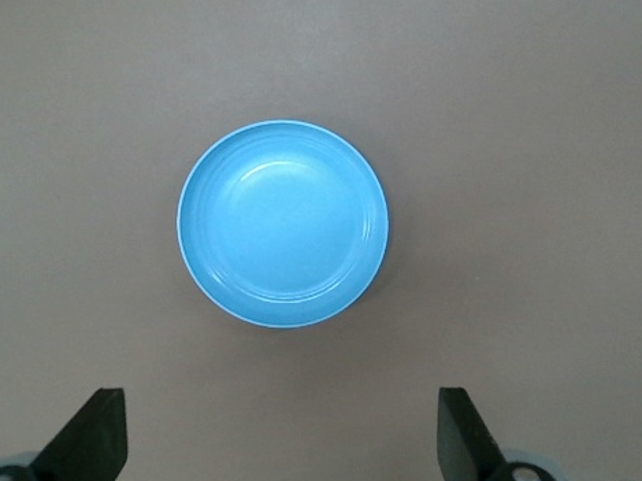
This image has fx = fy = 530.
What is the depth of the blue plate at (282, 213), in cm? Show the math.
Physical span ≈ 19.9 cm
Edge pixels: (177, 224), (388, 224)
Span in the image = 388 - 177 = 211 px
Depth = focal length * physical span / span in the image = 530 * 19.9 / 211 = 50.0 cm
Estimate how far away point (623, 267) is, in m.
0.523
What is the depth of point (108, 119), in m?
0.506
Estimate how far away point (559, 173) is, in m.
0.511
